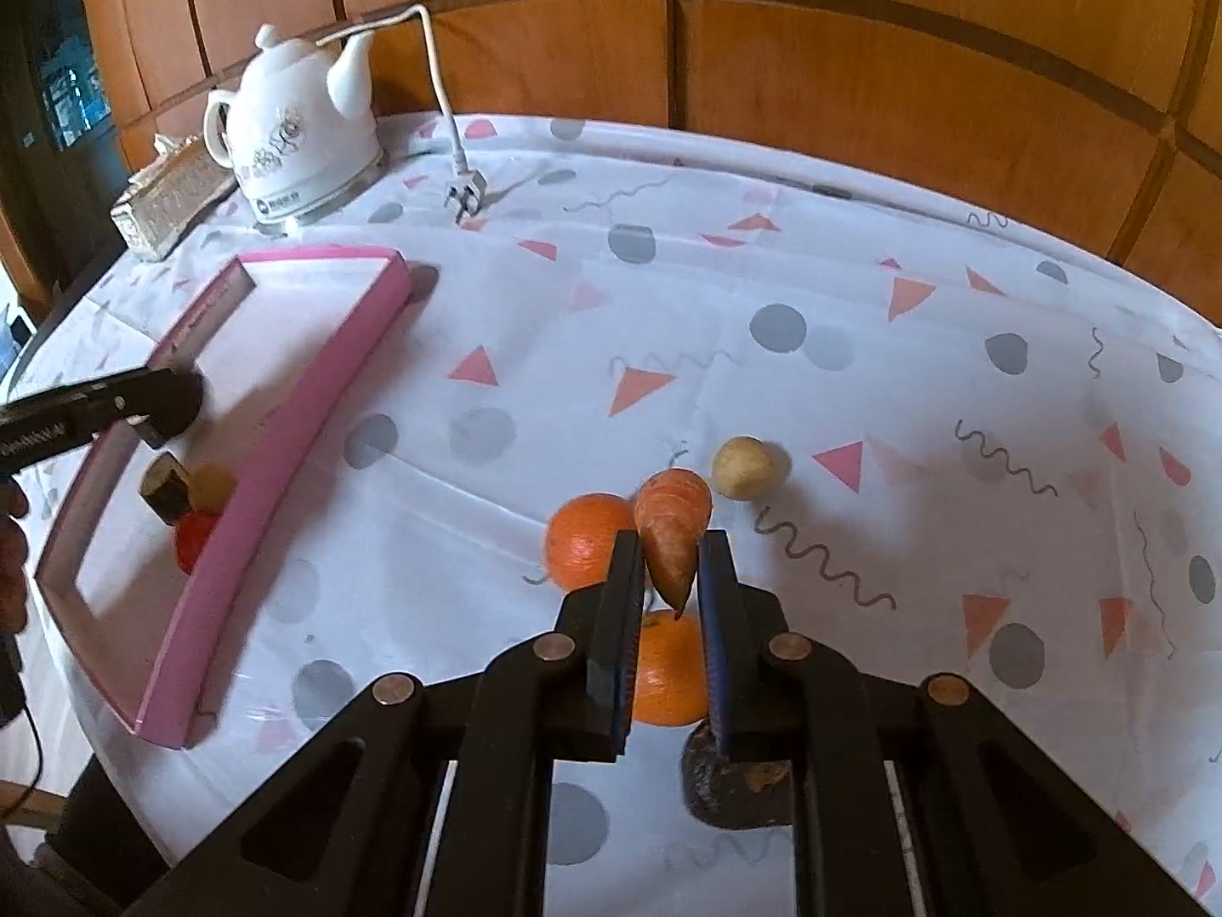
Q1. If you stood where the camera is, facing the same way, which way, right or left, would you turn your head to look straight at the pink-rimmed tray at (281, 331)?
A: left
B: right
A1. A

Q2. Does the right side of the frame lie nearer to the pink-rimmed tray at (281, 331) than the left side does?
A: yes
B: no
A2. B

